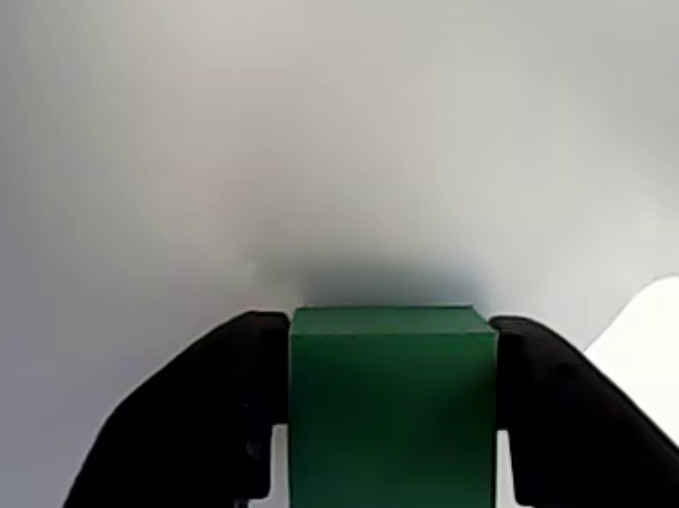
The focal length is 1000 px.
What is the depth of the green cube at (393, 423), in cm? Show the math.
Real size ≈ 2.4 cm
Edge pixels: (290, 423), (494, 423)
Apparent size = 494 − 290 = 204 px
Depth = focal length × real size / apparent size = 1000 × 2.4 / 204 = 11.8 cm
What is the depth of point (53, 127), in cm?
12.5
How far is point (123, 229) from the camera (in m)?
0.127
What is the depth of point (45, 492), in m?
0.126
